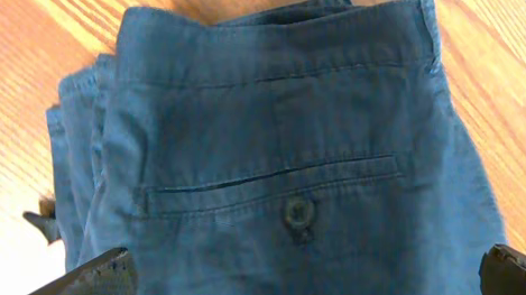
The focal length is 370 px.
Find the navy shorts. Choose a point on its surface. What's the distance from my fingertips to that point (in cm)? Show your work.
Where the fingertips would meet: at (306, 266), depth ≈ 9.5 cm
Navy shorts: at (266, 158), depth ≈ 19.4 cm
Ahead = object depth − fingertip depth = 19.4 − 9.5 = 9.9 cm
Right of the fingertips ≈ -2.2 cm
Down from the fingertips ≈ -2.3 cm
Total distance = √(ahead² + right² + down²) = √(9.9² + (-2.2)² + (-2.3)²) = 10.4 cm
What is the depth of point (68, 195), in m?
0.222
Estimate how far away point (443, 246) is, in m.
0.216
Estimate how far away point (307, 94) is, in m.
0.210
